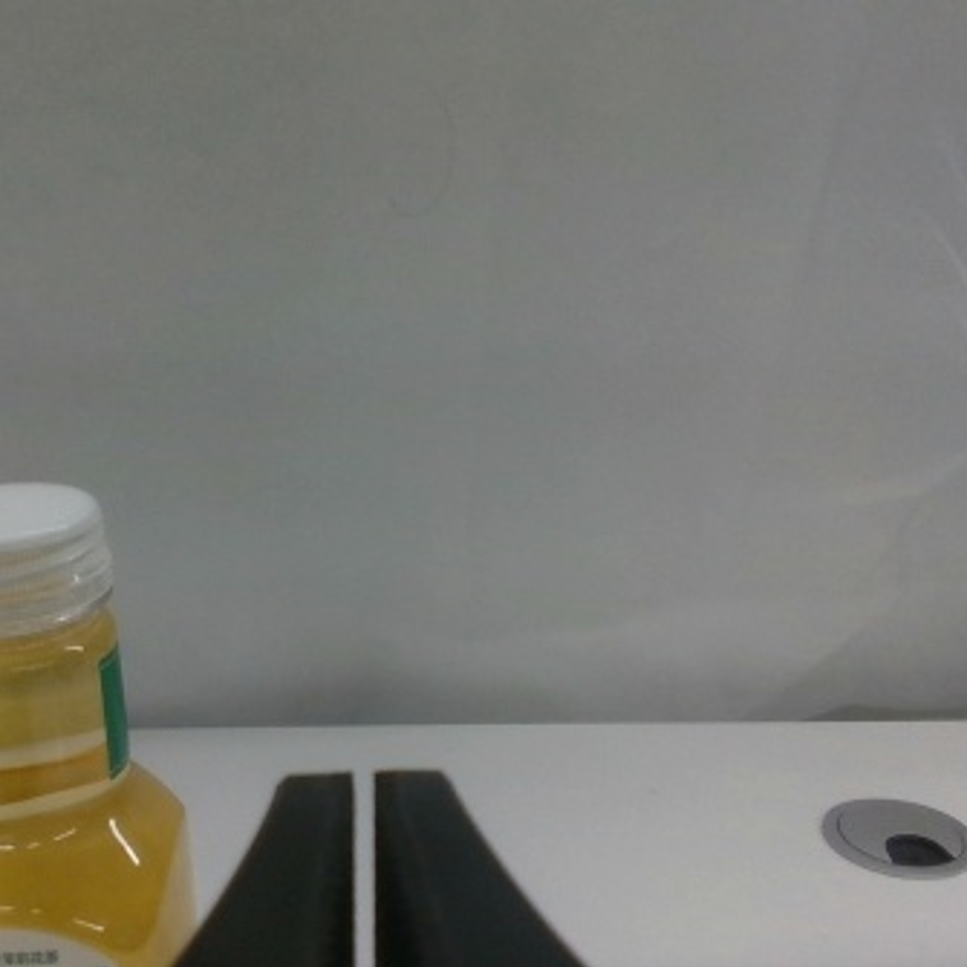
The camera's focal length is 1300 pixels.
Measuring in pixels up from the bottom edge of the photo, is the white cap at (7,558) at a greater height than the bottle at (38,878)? yes
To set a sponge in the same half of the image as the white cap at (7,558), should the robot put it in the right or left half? left
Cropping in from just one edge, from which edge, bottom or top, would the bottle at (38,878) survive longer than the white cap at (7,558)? top
